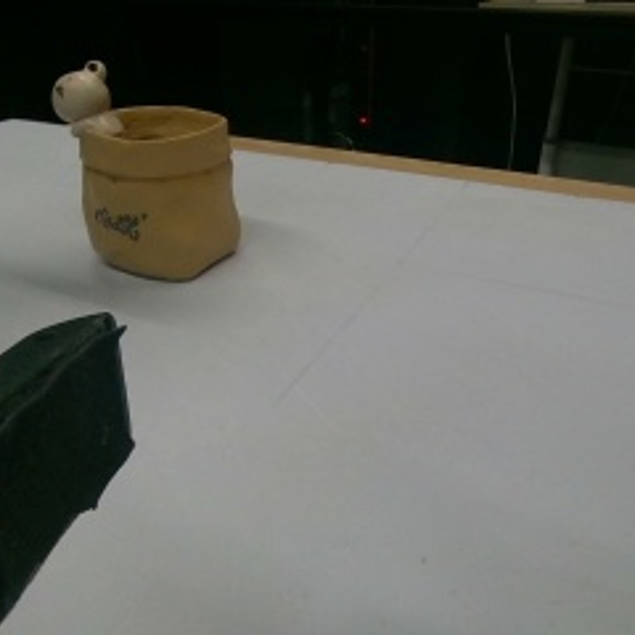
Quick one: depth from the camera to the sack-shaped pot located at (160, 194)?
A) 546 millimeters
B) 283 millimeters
B
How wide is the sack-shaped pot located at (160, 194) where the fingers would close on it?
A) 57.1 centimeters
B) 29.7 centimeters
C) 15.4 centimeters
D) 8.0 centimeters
D
